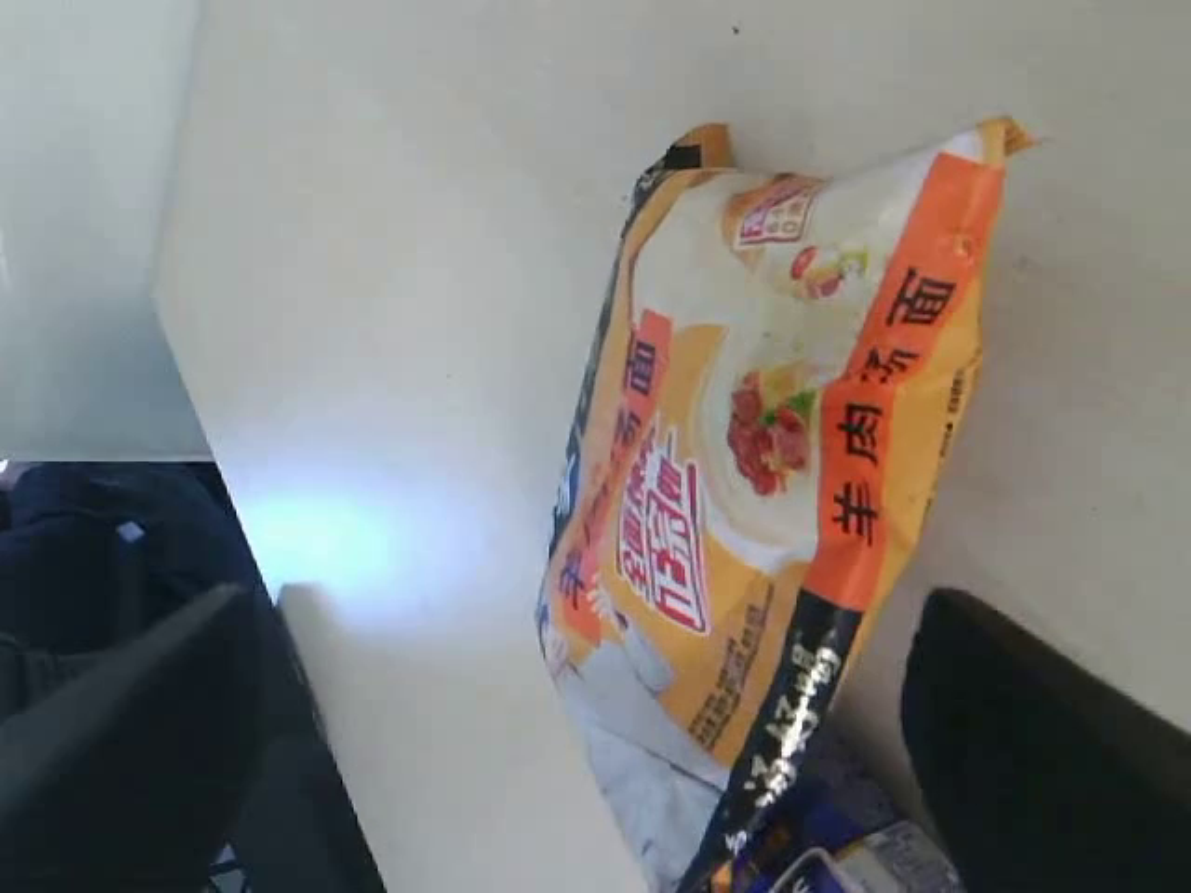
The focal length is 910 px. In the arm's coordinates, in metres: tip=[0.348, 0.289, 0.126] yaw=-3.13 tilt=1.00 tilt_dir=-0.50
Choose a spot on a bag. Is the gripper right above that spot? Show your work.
Bag: at (784, 363)
Spot straight below the gripper: (1076, 588)
Error right in the image ≈ -0.017 m
Error up in the image ≈ 0.044 m
Image right, in the arm's axes = (cos(yaw), sin(yaw)) = (cos(-3.13), sin(-3.13)) = (-1.000, -0.012)
Image up, in the arm's axes = (-sin(yaw), cos(yaw)) = (0.012, -1.000)
Move = error right * image right + error up * image up = -0.017 * (-1.000, -0.012) + 0.044 * (0.012, -1.000) = (0.018, -0.044) m
Target = tip + move = (0.348, 0.289) + (0.018, -0.044) = (0.366, 0.245) m
Distance to move = sqrt(0.018^2 + (-0.044)^2) = 0.048 m
Lined up (within 0.02 m)? 0.048 >= 0.02, so no
